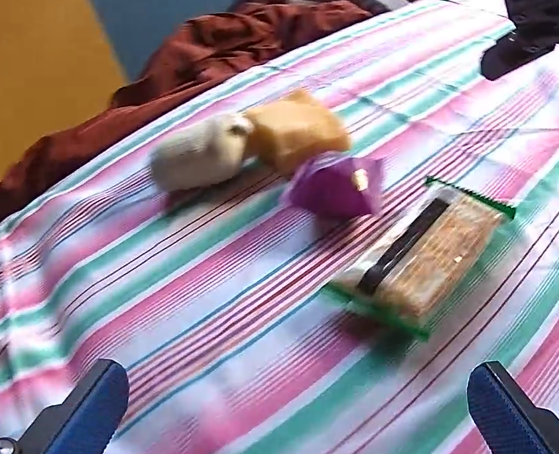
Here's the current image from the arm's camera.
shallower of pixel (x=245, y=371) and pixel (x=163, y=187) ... pixel (x=245, y=371)
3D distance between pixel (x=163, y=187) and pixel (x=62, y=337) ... 13.8cm
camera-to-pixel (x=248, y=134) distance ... 30.8cm
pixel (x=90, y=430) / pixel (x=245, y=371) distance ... 12.2cm
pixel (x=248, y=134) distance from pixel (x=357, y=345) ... 18.2cm
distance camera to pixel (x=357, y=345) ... 19.9cm
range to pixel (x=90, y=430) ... 8.7cm
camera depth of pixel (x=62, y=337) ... 24.8cm
